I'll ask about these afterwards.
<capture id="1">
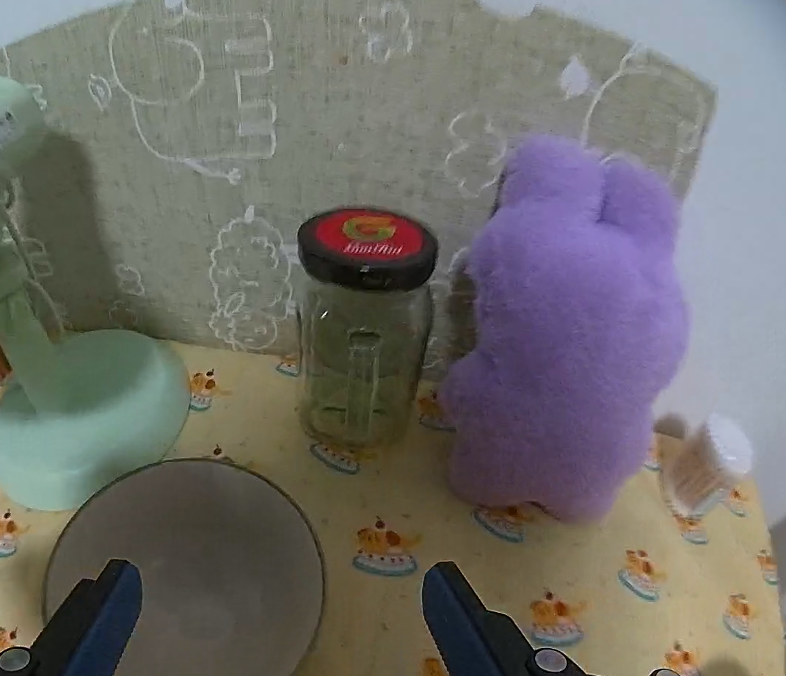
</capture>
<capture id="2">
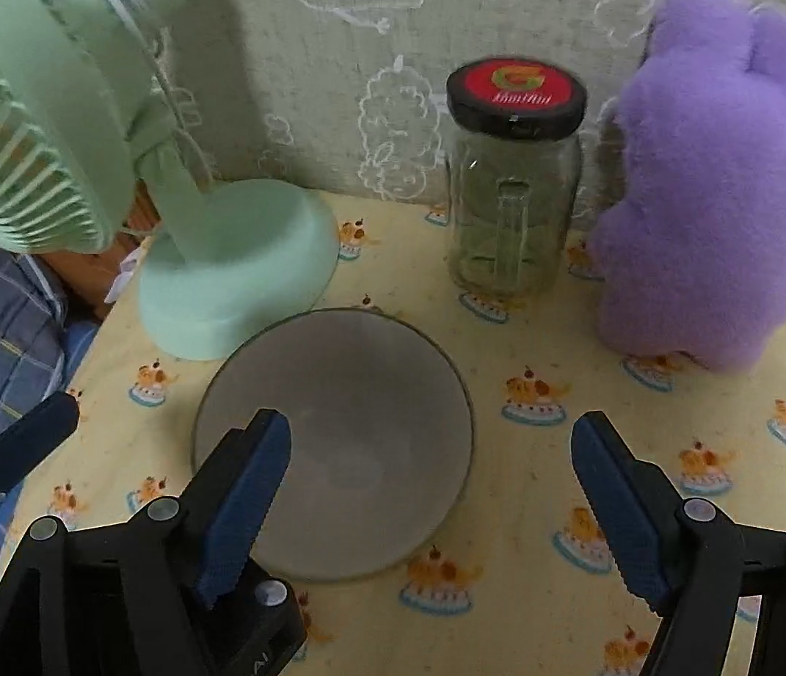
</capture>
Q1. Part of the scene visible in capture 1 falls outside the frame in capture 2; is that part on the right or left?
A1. Right

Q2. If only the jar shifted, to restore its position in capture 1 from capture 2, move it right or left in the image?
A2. Left

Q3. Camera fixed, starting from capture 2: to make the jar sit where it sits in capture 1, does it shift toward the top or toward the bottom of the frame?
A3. Toward the bottom

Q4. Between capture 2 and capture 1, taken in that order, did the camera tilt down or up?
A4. Up

